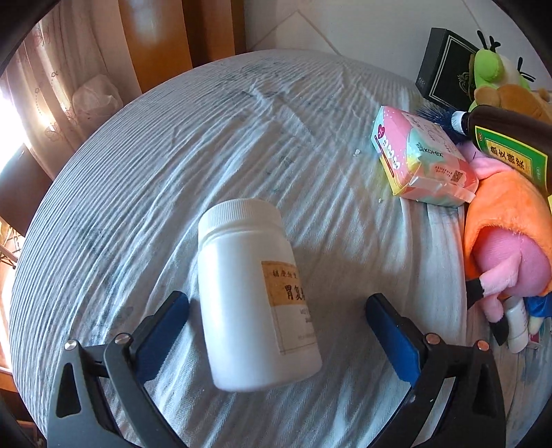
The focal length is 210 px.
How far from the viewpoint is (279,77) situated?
0.859 feet

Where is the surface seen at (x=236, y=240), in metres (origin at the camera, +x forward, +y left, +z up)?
(0.081, 0.015, -0.003)

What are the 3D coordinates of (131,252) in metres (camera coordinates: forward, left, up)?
(0.121, 0.098, -0.013)

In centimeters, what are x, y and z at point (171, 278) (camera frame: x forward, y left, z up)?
(11.4, 6.1, -2.7)

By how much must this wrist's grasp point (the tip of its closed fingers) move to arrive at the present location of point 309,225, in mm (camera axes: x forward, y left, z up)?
(1, -22, 40)

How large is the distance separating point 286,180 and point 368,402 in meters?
0.15

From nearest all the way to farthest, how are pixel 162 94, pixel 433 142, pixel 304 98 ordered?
pixel 433 142
pixel 304 98
pixel 162 94

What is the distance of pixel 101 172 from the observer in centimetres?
16.6

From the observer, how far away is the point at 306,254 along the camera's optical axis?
0.12m

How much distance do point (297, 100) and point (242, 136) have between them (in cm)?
9.9

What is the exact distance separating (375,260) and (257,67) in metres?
0.37

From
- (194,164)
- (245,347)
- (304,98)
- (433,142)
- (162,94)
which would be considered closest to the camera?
(245,347)

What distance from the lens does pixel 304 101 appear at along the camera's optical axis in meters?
0.22

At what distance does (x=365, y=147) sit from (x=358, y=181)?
5.0 centimetres

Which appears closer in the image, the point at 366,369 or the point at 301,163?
the point at 366,369

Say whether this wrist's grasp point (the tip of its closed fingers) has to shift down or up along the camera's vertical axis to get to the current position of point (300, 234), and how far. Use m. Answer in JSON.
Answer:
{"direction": "up", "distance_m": 0.034}

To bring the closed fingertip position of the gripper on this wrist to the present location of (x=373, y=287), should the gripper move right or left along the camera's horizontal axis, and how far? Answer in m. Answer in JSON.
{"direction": "right", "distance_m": 0.057}

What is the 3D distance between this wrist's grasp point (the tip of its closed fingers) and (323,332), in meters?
0.04

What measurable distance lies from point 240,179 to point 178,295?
9.2 centimetres

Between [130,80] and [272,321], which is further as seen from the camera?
[130,80]

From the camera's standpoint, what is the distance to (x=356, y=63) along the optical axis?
1.134 feet

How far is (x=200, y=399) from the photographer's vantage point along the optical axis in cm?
8.0

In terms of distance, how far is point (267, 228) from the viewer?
0.09 meters

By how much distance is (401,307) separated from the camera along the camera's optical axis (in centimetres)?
10.4

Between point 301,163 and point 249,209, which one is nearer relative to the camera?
point 249,209

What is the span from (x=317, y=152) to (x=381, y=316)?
136mm

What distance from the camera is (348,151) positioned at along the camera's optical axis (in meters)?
0.17
